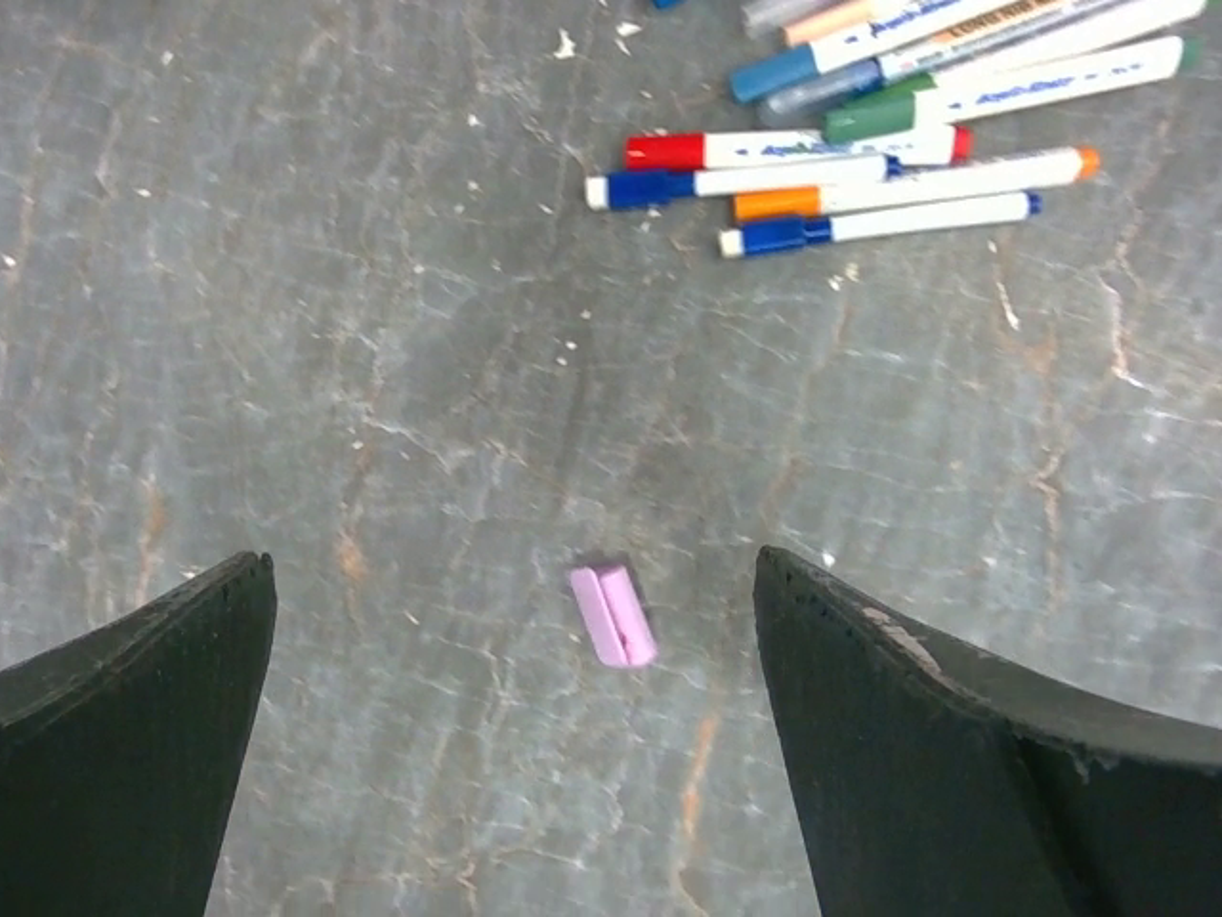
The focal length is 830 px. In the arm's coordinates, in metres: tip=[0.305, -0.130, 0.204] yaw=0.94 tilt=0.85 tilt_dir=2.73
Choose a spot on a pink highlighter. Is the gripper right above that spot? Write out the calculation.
Pink highlighter: pixel (606, 597)
Spot straight below the gripper: (630, 476)
Error right in the image ≈ -0.008 m
Error up in the image ≈ -0.047 m
Image right, in the arm's axes = (cos(yaw), sin(yaw)) = (cos(0.94), sin(0.94)) = (0.590, 0.808)
Image up, in the arm's axes = (-sin(yaw), cos(yaw)) = (-0.808, 0.590)
Move = error right · image right + error up · image up = -0.008 · (0.590, 0.808) + (-0.047) · (-0.808, 0.590) = (0.033, -0.034) m
New position = tip + move = (0.305, -0.130) + (0.033, -0.034) = (0.338, -0.164) m
Length of the move = √(0.033² + (-0.034)²) = 0.047 m
Lined up (within 0.02 m)? 0.047 ≥ 0.02, so no
